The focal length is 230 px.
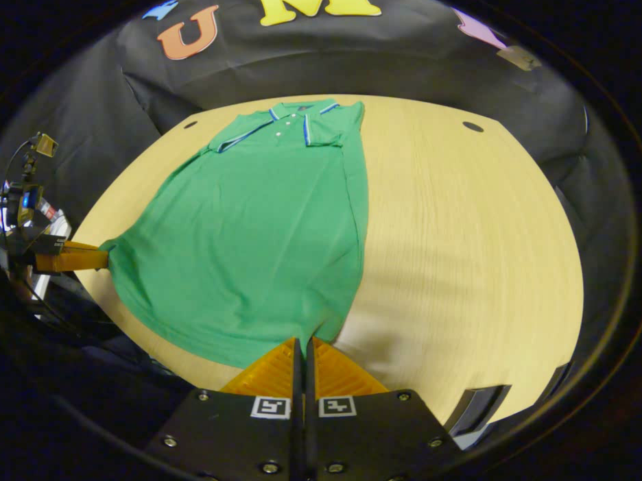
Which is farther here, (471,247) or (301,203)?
(301,203)

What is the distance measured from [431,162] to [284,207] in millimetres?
234

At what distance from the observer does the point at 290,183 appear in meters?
0.29

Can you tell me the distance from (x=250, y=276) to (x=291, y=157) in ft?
0.73

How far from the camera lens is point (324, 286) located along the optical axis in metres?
0.20

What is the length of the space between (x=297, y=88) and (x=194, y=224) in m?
0.60

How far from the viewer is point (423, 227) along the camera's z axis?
0.22 metres

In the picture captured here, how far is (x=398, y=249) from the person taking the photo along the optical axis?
0.687 feet

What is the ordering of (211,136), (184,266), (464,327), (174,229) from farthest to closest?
(211,136) → (174,229) → (184,266) → (464,327)

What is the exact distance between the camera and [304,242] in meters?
0.23

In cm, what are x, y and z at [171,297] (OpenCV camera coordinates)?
(-16.8, 7.4, 20.0)

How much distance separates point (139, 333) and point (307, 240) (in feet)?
0.82

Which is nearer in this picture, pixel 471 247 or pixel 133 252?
pixel 471 247

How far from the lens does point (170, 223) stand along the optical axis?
27.7 centimetres

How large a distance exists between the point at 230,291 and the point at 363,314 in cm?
13.1

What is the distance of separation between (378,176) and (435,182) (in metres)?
0.08

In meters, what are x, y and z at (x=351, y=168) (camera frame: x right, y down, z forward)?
(0.043, -0.112, 0.287)

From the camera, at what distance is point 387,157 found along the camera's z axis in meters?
0.30

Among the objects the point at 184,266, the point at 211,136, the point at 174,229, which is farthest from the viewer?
the point at 211,136

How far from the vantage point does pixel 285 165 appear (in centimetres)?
31.4

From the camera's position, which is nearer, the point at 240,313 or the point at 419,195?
the point at 240,313

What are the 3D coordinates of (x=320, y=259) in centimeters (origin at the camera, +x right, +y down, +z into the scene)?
(0.0, 2.1, 21.4)

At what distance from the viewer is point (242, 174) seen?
0.32m
